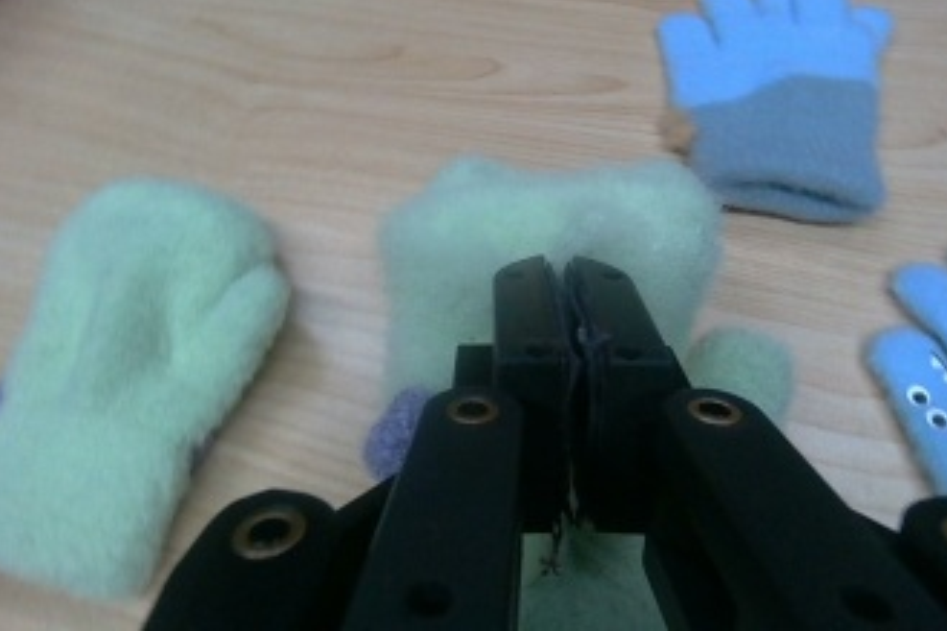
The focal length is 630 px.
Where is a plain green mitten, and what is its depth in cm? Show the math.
Location: (156, 309)
Edges: (26, 578), (210, 193)
Apparent size = √((210 - 26)² + (578 - 193)²) = 427 px
Real size ≈ 10.5 cm
Distance = focal length × real size / apparent size = 630 × 10.5 / 427 = 15.5 cm
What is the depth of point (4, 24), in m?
0.28
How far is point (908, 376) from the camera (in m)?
0.17
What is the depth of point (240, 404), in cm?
17.7
